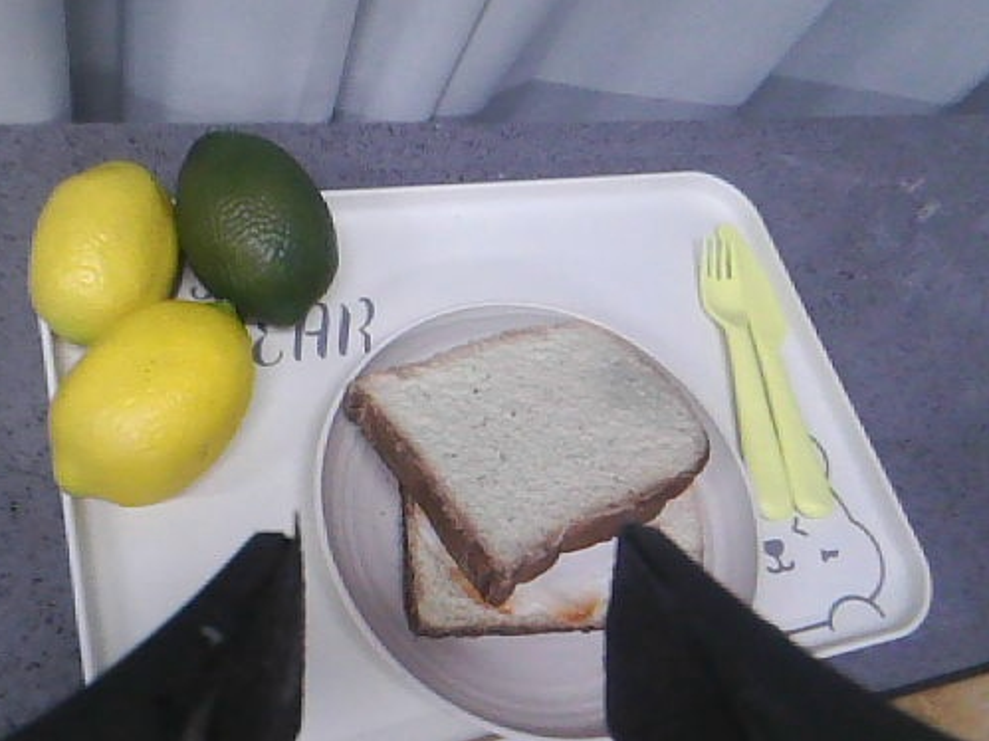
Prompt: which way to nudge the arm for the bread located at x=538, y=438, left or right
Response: right

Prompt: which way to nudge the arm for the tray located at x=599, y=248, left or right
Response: right

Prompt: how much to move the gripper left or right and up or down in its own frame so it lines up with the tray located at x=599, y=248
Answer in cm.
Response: 8.5 right / 5.1 down

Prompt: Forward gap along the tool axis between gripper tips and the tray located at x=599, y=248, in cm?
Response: 41.4

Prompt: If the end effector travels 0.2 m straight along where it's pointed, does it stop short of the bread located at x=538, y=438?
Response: yes

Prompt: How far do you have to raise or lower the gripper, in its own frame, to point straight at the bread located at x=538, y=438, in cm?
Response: 9.2 down

